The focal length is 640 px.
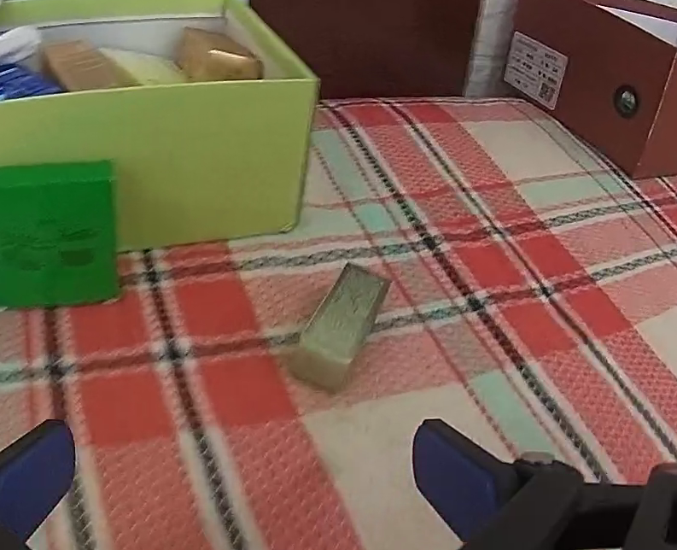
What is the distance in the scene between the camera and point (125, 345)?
254 mm

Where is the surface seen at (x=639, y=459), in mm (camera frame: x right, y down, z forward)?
(139, 82, 257)

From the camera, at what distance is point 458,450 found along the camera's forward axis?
0.124 meters

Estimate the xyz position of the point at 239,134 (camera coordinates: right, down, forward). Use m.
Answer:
(-0.044, -0.064, 0.279)

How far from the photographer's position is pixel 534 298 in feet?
1.084

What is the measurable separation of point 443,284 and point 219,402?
0.139m

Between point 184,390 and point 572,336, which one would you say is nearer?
point 184,390

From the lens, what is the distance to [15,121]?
0.230 meters

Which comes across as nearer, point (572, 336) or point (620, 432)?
point (620, 432)

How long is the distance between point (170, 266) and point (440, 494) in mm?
204

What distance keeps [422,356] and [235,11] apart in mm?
238

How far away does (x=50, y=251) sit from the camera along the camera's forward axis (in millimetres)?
247

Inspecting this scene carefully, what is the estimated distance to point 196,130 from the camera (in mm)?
269

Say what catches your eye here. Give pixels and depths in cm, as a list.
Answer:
- lime-green carton (201, 157): 27.9 cm
- green box (47, 234): 24.3 cm
- brown open box (670, 97): 41.4 cm
- small olive box (337, 332): 25.7 cm

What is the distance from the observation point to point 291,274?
310 mm

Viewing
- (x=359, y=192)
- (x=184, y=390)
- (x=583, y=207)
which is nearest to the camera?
(x=184, y=390)

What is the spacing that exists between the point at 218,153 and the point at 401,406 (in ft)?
0.452

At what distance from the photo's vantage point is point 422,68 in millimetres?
510
